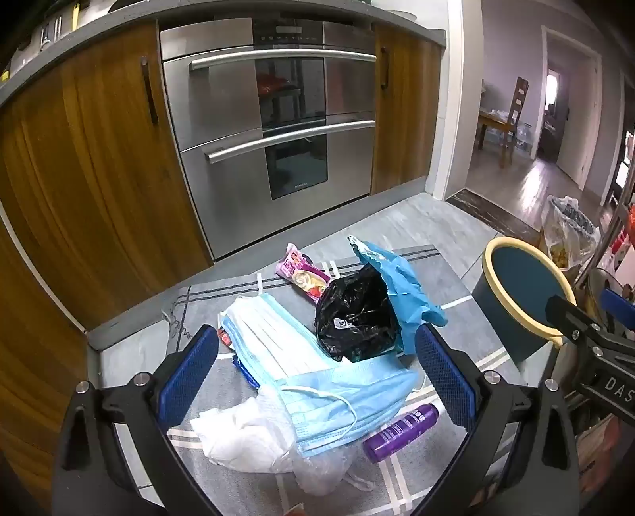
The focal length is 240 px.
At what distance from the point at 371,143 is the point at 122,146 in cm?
71.0

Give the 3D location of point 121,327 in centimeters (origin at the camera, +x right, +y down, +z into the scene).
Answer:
(-56.2, 19.5, 52.8)

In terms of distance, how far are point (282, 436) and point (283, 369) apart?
0.08 m

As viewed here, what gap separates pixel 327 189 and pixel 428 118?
588 millimetres

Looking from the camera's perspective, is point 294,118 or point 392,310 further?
point 294,118

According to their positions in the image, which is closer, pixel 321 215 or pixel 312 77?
pixel 312 77

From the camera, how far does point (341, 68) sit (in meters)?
0.50

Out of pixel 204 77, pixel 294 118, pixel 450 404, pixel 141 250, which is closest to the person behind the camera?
pixel 450 404

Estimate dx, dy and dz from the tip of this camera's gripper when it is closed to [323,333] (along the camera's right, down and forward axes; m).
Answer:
(0.011, 0.049, 0.142)

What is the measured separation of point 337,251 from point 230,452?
682mm

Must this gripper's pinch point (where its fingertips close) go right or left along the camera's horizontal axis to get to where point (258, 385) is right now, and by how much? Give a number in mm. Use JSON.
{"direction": "left", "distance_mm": 64}

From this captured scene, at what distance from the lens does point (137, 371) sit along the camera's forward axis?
49.1 cm

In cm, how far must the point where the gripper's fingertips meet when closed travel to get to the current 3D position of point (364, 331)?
15.1

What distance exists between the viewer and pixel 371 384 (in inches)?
9.50

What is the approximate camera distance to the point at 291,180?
641 millimetres

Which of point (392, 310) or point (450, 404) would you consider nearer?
point (450, 404)

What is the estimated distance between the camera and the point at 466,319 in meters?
0.32

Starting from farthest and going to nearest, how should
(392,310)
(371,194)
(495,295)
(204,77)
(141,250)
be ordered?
(371,194) → (141,250) → (204,77) → (495,295) → (392,310)

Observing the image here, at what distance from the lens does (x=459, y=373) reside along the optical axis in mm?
69

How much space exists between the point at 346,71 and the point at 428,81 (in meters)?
0.46

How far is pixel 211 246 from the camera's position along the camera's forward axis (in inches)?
23.74

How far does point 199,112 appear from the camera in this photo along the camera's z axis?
396 mm

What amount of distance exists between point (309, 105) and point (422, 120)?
1.851ft

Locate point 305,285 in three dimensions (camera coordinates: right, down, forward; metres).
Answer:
(-0.013, 0.037, 0.362)

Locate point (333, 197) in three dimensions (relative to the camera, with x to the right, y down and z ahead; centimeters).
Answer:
(6.4, -20.5, 77.4)

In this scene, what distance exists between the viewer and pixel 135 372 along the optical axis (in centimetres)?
48.8

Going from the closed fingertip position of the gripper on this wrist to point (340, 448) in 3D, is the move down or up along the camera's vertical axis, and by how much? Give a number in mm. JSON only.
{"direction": "down", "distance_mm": 145}
